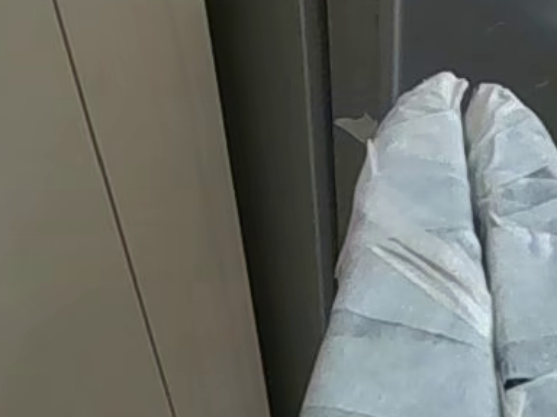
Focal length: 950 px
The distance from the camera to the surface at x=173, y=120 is 44.6 centimeters.
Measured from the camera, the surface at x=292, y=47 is 42.8 centimeters away.
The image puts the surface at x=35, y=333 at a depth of 52.6 centimeters.
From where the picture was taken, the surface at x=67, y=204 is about 47.2 centimeters away.
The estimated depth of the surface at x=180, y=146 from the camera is 45.8 centimeters.
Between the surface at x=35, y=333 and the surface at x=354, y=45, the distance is 23.9 centimeters.
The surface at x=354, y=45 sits 42.5 centimeters from the camera.
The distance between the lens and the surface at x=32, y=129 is 43.3 centimeters.
